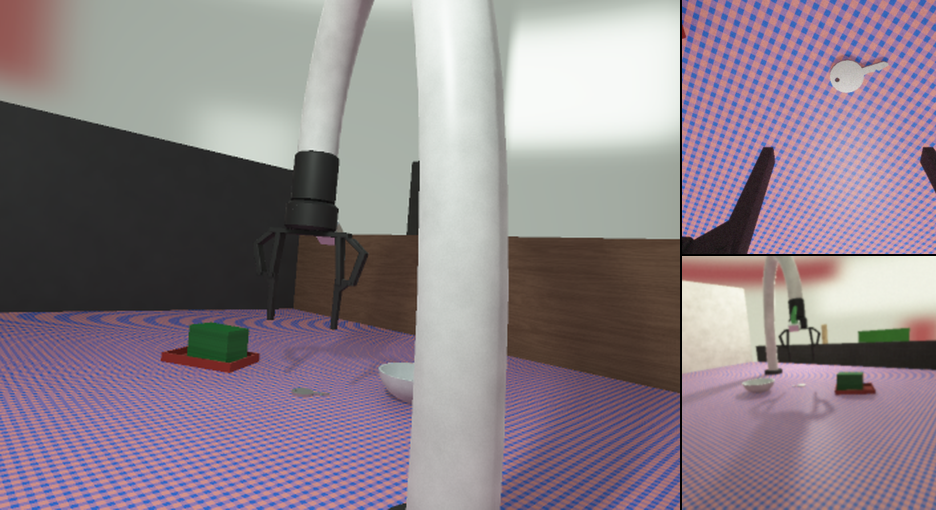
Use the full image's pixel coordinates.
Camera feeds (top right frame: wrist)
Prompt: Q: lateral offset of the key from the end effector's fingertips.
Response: Right 0.009 m

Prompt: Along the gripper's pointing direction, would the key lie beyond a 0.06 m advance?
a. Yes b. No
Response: a

